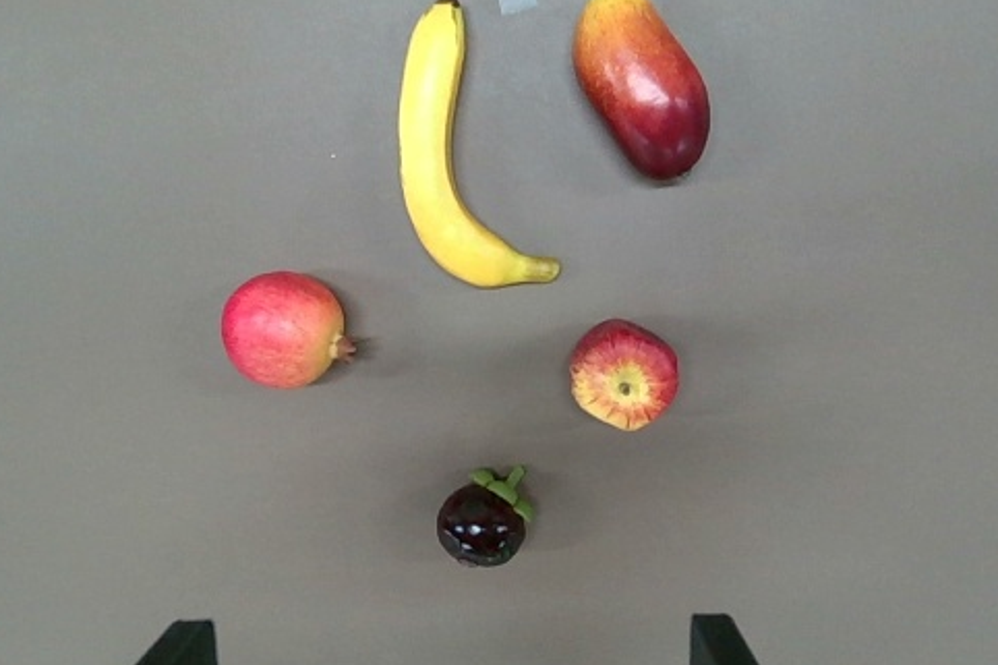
**If every pixel's x is replaced by image width minus x, does the small red fruit @ (284, 322) then sit to the right or left of the apple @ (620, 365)?**
Right.

**If sunlight bounced off a mirror at the small red fruit @ (284, 322) and landed on the apple, which way in the frame would the reflected light travel, left or right?**
Right.

